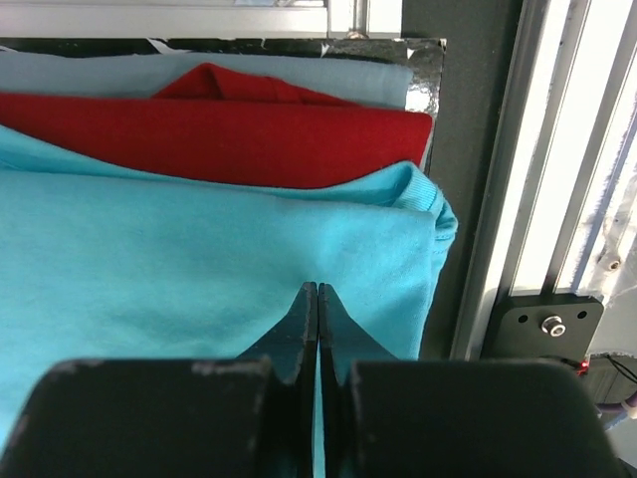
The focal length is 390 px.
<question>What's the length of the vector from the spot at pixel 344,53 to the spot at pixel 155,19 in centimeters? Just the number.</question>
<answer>8.5</answer>
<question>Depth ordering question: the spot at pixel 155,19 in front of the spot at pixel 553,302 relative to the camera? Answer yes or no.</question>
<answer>yes</answer>
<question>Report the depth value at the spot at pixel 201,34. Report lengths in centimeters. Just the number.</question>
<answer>17.5</answer>
